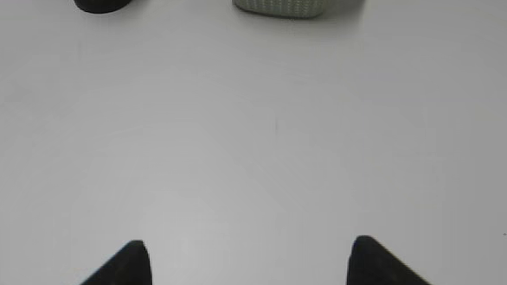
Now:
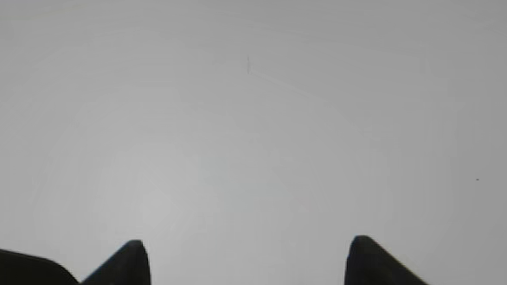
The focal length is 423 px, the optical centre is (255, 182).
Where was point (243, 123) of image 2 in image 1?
[272, 181]
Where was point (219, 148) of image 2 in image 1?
[250, 206]
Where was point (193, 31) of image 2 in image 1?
[225, 98]
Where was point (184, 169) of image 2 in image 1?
[218, 227]
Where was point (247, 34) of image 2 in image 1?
[274, 100]
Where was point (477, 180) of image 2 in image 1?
[503, 234]
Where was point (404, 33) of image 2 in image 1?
[423, 93]
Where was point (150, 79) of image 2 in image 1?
[187, 143]
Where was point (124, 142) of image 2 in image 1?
[162, 202]
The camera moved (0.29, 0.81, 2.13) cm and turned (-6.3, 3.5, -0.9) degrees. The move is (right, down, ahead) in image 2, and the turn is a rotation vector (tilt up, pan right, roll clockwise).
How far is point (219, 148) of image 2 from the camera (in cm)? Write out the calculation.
In image 1: (250, 206)
Lens distortion: small
With the camera's turn undone = (250, 206) rotated by (6.3, -3.5, 0.9) degrees = (224, 159)
Disparity in y = 159 - 148 = 11 px
Pixels from centre = 159 - 182 = -23 px
Depth = (focal length · move down - pixels from centre · move ahead) / disparity = (423 · 0.81 - (-23) · 2.13) / 11 = (342.63 - (-48.99)) / 11 = 391.62 / 11 = 35.6 cm
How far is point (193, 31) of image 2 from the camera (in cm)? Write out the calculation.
In image 1: (225, 98)
Lens distortion: small
With the camera's turn undone = (225, 98) rotated by (6.3, -3.5, 0.9) degrees = (199, 47)
Disparity in y = 47 - 31 = 16 px
Pixels from centre = 47 - 182 = -135 px
Depth = (focal length · move down - pixels from centre · move ahead) / disparity = (423 · 0.81 - (-135) · 2.13) / 16 = (342.63 - (-287.55)) / 16 = 630.18 / 16 = 39.4 cm
